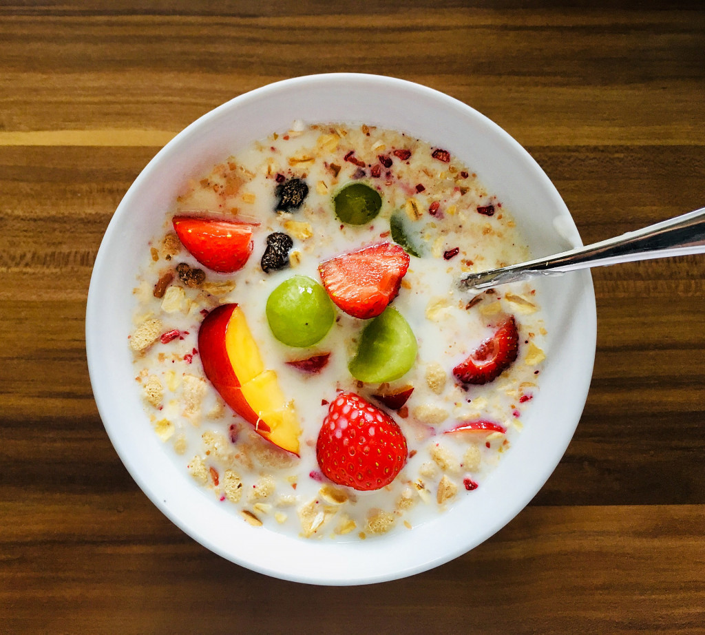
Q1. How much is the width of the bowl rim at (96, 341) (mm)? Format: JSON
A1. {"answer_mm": 152}

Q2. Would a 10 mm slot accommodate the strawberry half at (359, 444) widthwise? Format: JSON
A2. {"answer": false}

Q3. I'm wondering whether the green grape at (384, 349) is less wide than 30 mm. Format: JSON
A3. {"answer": true}

